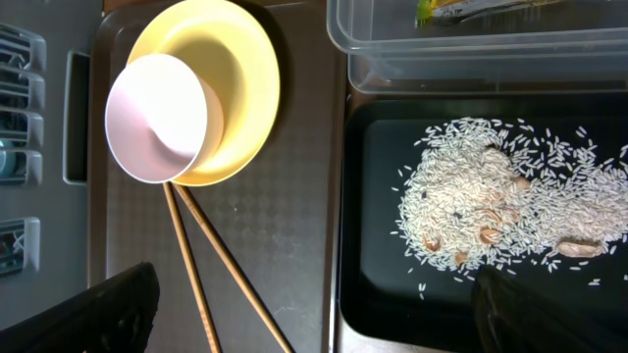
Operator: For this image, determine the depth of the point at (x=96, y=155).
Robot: I'd say 374 mm.
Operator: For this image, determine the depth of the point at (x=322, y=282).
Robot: I'd say 301 mm.
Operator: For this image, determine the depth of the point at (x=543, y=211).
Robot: I'd say 244 mm.
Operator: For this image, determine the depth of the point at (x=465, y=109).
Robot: I'd say 253 mm.
